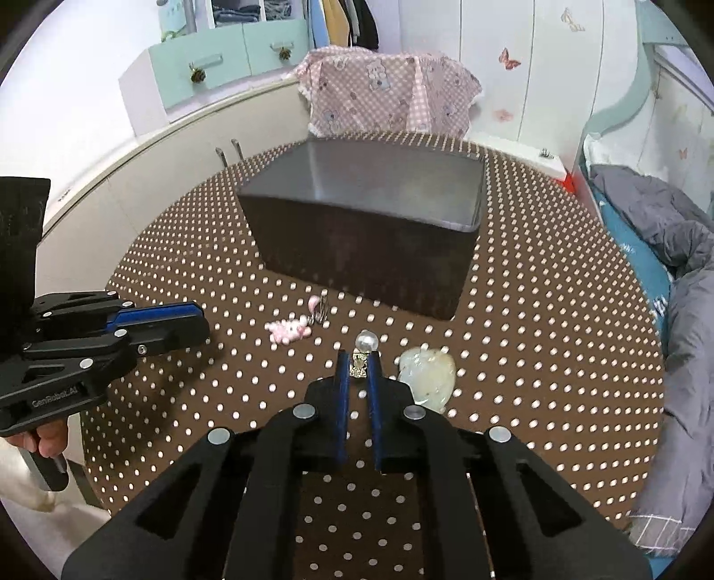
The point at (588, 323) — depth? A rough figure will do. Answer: 15 centimetres
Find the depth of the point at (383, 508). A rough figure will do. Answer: 10 centimetres
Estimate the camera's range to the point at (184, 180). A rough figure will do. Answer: 64 centimetres
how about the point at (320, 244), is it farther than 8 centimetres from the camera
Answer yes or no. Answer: yes
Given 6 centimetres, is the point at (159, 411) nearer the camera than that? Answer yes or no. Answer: no
